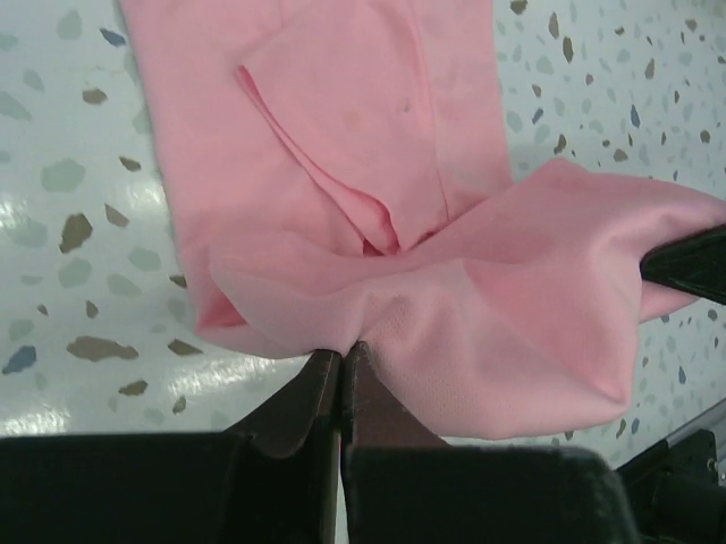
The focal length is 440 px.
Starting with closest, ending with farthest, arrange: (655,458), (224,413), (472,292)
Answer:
(472,292) < (224,413) < (655,458)

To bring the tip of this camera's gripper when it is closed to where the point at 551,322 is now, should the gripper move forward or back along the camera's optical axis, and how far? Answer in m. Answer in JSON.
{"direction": "forward", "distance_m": 0.034}

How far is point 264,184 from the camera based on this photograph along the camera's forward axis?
258mm

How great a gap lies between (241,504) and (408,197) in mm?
270

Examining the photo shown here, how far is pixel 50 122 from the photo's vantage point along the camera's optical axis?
20.9cm

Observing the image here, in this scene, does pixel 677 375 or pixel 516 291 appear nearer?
pixel 516 291

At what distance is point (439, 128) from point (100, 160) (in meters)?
0.211

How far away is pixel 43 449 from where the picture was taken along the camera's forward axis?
3.3 centimetres

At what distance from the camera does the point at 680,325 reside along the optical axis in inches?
18.14

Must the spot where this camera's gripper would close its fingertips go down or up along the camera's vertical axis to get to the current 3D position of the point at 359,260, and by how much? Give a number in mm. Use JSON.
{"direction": "up", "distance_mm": 33}

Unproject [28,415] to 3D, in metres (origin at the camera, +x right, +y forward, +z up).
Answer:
(-0.164, 0.210, -0.067)

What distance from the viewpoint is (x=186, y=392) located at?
0.242 metres

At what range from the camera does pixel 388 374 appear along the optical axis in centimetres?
15.2

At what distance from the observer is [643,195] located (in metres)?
0.207

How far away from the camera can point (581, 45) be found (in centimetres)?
37.6

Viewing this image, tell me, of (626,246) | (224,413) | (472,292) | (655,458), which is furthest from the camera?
(655,458)

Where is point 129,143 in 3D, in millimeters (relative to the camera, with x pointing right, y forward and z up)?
(-123, 225, 68)

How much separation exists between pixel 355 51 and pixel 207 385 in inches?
8.78

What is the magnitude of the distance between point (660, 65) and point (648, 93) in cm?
3.6

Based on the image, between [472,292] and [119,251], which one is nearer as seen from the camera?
[472,292]

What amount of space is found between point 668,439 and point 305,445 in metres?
0.525

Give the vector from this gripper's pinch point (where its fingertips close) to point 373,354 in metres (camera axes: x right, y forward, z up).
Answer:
(0.009, 0.001, -0.002)

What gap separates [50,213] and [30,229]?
11 mm

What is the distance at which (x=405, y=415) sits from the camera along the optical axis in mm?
84

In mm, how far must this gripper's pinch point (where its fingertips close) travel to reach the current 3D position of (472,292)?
58

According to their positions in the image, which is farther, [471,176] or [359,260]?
[471,176]

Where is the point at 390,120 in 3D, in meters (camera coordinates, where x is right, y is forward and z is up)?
(0.014, 0.294, 0.103)
